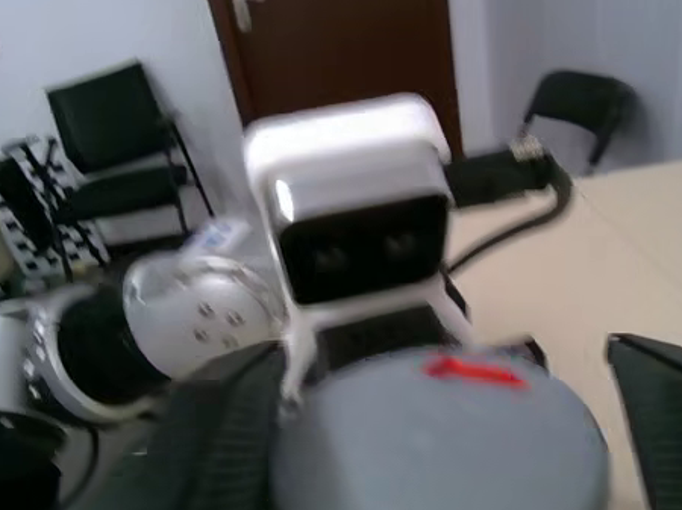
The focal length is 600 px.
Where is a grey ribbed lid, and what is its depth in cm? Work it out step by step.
Position in the image: (435, 500)
Opposite edges: (271, 475), (607, 497)
Size in pixels = √((607 - 271)² + (497 - 475)²) = 337 px
True size ≈ 4.6 cm
Depth = focal length × true size / size in pixels = 600 × 4.6 / 337 = 8.2 cm
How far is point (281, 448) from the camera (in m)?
0.09
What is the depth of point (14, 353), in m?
0.27
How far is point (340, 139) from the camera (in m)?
0.13
